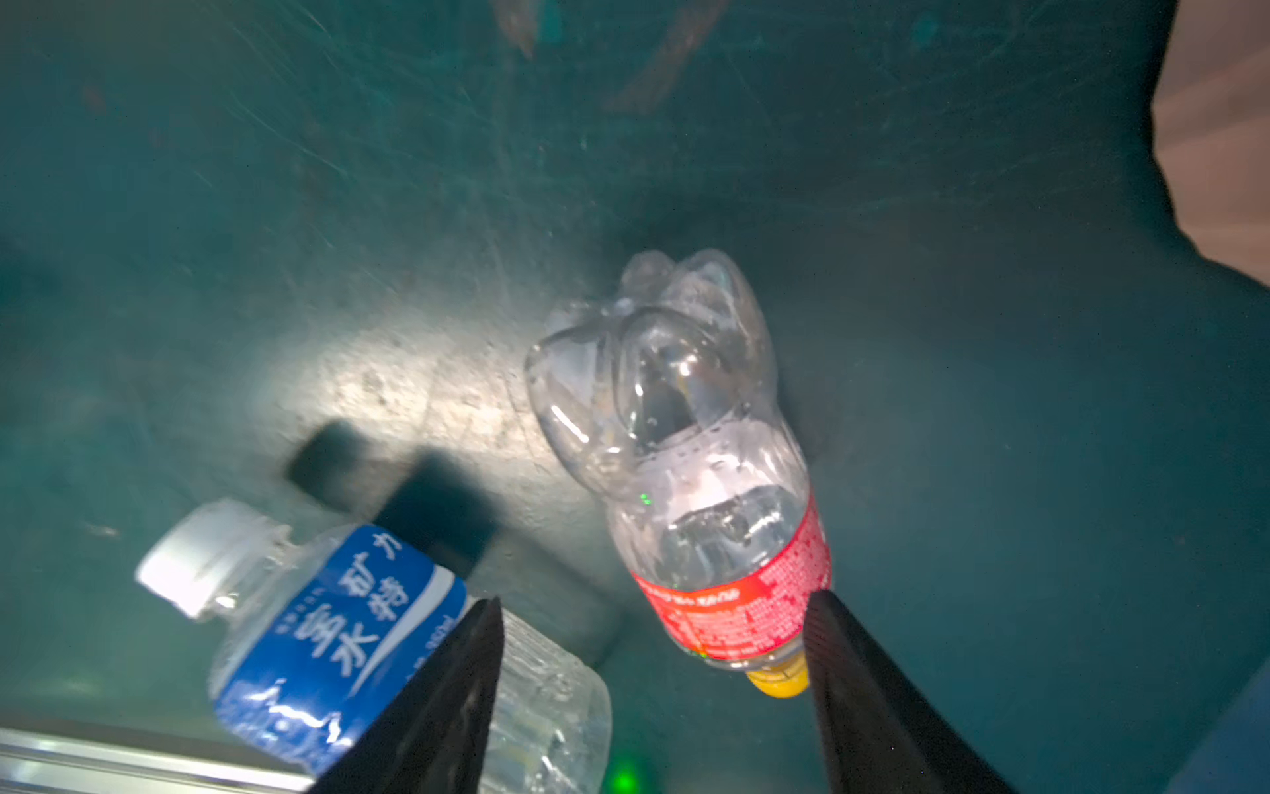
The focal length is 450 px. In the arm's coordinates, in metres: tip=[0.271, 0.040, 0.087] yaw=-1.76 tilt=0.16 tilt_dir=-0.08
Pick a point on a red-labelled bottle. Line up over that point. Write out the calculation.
Red-labelled bottle: pixel (688, 482)
Going straight down, the gripper lands at: (656, 565)
Gap right in the picture ≈ 0.008 m
Gap up in the picture ≈ 0.024 m
Picture right, in the arm's axes = (cos(yaw), sin(yaw)) = (cos(-1.76), sin(-1.76)) = (-0.188, -0.982)
Picture up, in the arm's axes = (-sin(yaw), cos(yaw)) = (0.982, -0.188)
Move = gap right * picture right + gap up * picture up = 0.008 * (-0.188, -0.982) + 0.024 * (0.982, -0.188) = (0.022, -0.012) m
Target = tip + move = (0.271, 0.040) + (0.022, -0.012) = (0.293, 0.028) m
Length of the move = sqrt(0.022^2 + (-0.012)^2) = 0.025 m
Already lined up (within 0.02 m)? 0.025 >= 0.02, so no
